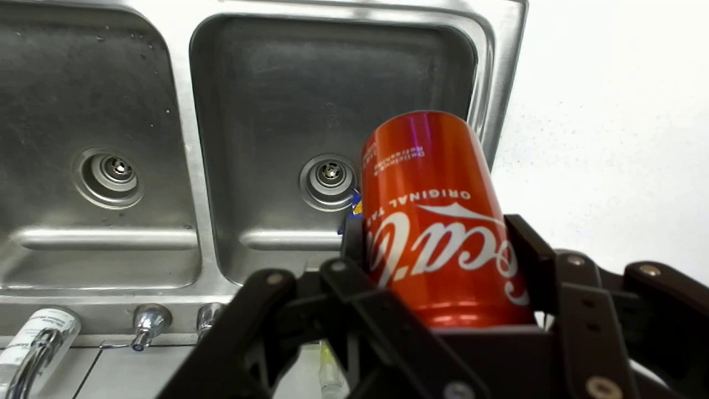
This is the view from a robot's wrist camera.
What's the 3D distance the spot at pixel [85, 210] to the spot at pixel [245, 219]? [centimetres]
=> About 27.8 centimetres.
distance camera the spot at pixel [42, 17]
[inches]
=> About 21.8 inches.
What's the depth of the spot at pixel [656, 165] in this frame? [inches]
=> About 24.1 inches.
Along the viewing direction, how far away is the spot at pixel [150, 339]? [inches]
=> About 25.9 inches.
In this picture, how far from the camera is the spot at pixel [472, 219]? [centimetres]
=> About 13.9 centimetres.
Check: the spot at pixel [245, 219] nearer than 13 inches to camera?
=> No.
